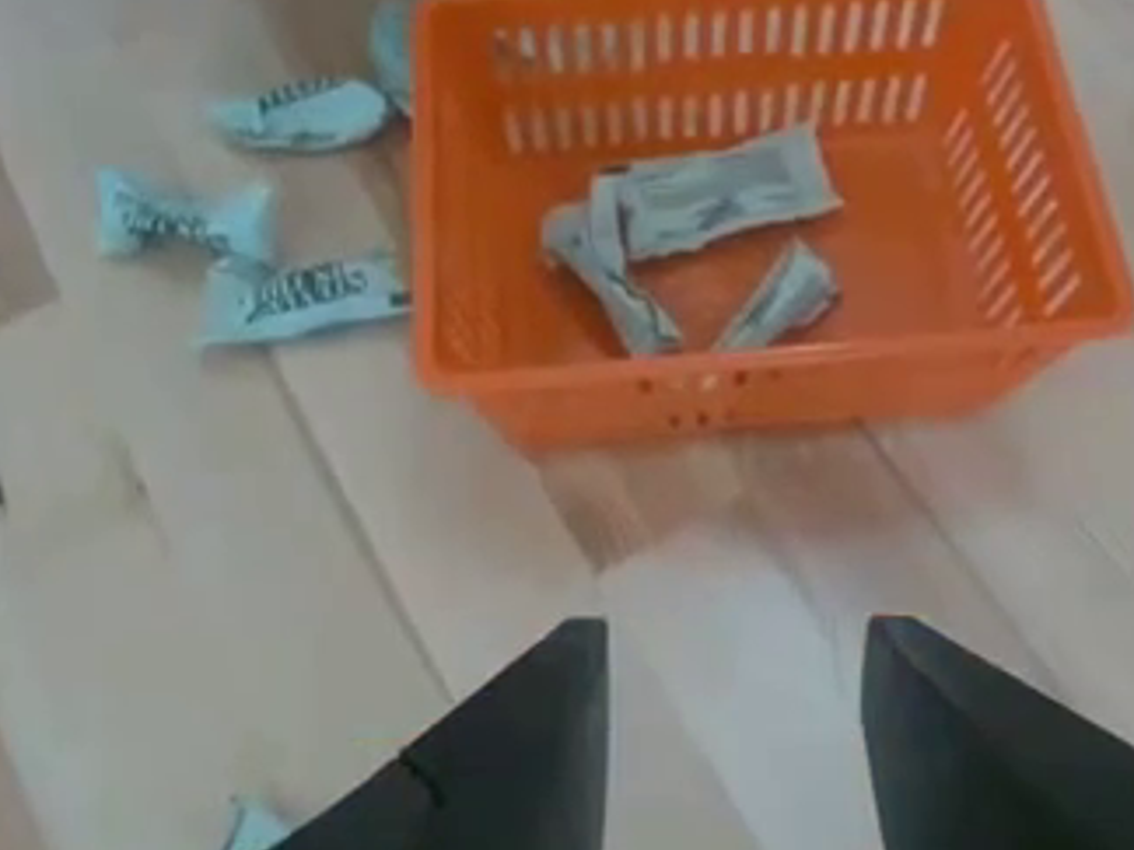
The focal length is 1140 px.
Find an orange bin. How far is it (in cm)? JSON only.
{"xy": [593, 71], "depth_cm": 29.9}
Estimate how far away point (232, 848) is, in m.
0.248
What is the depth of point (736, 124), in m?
0.317
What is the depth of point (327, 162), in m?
0.330
